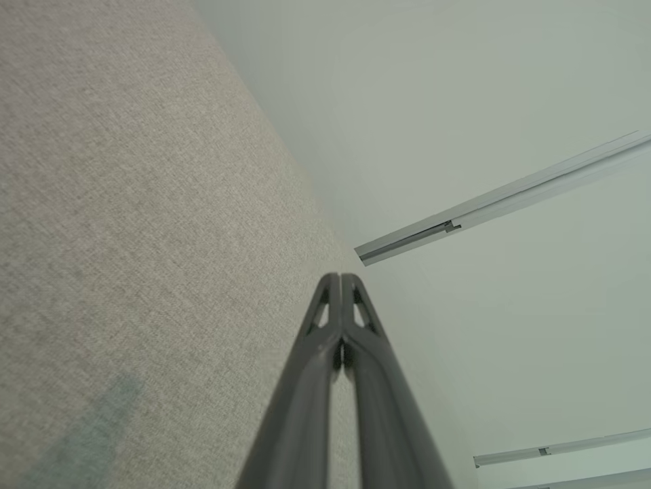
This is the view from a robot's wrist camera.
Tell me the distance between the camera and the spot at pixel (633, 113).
20.6in
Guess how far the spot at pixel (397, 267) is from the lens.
31.6in
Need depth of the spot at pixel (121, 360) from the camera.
5.6in
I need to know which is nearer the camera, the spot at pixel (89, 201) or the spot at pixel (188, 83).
the spot at pixel (89, 201)
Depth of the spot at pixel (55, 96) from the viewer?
6.5in
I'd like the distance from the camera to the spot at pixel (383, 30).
21.7in
